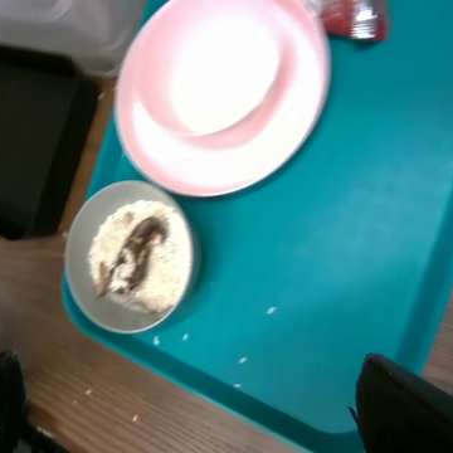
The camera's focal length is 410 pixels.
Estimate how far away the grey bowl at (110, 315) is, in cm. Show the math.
Actual span ~ 12.3 cm
Opposite edges: (131, 181), (131, 332)
Span in the image = 332 - 181 = 151 px
Depth = focal length * actual span / span in the image = 410 * 12.3 / 151 = 33.4 cm
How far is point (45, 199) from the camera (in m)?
0.39
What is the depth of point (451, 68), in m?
0.28
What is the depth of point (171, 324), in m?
0.35
